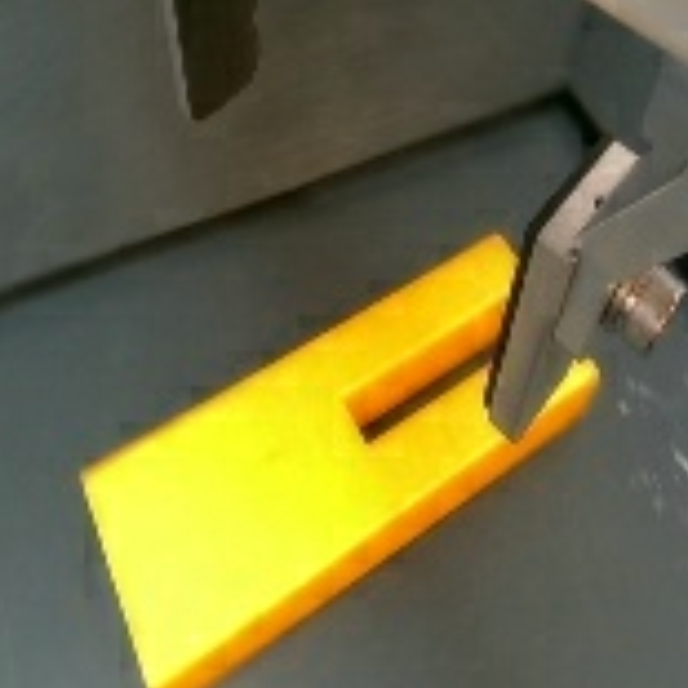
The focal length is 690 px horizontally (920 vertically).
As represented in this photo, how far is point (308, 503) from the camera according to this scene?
0.192m

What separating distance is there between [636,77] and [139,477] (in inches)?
8.86

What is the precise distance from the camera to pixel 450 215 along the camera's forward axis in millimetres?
274

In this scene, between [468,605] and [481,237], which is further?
[481,237]

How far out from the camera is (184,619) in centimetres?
17.5

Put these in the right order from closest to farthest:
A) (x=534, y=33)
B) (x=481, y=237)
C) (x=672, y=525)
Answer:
(x=672, y=525), (x=481, y=237), (x=534, y=33)

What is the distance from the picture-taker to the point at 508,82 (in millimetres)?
290

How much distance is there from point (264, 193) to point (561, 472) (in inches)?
5.10

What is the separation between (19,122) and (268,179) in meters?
0.087

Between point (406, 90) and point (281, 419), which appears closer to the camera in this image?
point (281, 419)

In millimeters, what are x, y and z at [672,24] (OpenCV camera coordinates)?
(32, -24, 69)

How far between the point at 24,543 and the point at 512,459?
0.149 m

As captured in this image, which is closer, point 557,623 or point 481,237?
point 557,623

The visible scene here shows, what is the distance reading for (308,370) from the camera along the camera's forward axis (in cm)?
21.2

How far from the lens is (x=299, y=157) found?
264 mm

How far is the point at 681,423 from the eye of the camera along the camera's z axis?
0.236 metres

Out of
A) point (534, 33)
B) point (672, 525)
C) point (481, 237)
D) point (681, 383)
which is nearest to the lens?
point (672, 525)

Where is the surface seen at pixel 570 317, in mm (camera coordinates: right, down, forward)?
(39, -3, 120)

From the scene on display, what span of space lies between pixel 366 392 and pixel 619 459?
0.086 metres

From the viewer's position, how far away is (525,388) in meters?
0.133

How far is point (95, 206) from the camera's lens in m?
0.241

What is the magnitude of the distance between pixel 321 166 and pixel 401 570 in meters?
0.121

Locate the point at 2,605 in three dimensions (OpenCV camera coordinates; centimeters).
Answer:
(-9.8, 5.6, 19.3)
